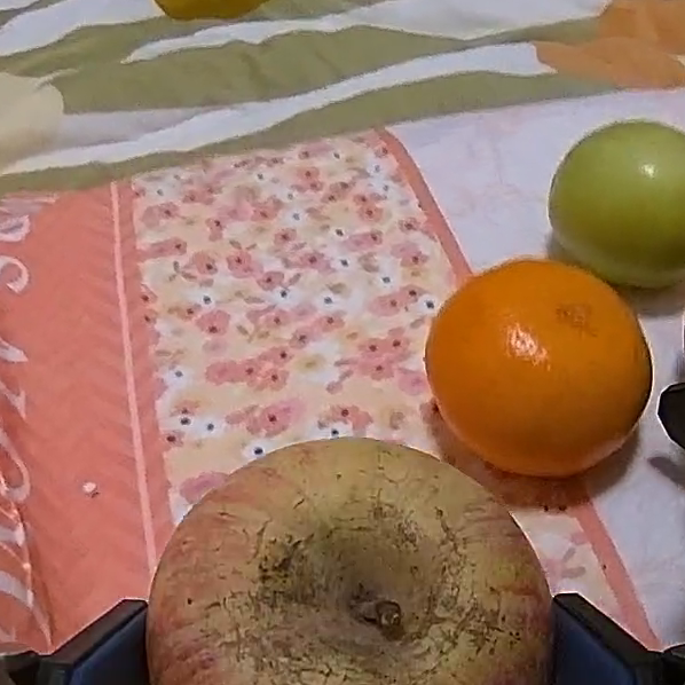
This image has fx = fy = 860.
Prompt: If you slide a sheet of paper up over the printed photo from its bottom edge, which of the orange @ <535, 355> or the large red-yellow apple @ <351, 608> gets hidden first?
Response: the large red-yellow apple

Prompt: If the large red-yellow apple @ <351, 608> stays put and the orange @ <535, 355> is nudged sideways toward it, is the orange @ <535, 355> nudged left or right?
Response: left

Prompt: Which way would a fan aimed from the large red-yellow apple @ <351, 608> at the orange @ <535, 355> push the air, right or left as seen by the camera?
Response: right

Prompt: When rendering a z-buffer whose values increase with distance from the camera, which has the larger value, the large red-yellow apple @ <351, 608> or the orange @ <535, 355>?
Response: the orange

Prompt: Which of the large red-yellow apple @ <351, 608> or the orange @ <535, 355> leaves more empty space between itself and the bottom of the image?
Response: the orange

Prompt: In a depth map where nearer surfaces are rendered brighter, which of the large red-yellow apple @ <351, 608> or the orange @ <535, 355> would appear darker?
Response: the orange

